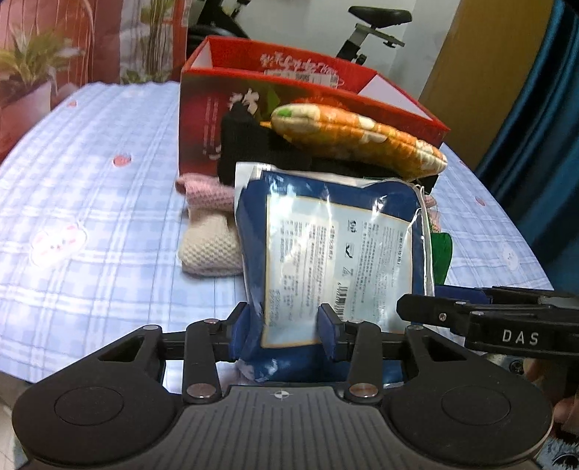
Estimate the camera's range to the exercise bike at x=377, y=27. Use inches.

roughly 31.6 inches

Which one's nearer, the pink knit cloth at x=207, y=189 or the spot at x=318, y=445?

the spot at x=318, y=445

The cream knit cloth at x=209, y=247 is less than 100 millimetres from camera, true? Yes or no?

no

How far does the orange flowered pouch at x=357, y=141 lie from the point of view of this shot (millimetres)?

roughly 202 millimetres

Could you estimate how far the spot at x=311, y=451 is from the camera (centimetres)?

roughly 4.0 centimetres

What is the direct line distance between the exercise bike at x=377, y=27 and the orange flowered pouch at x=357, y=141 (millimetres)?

roughly 993 millimetres

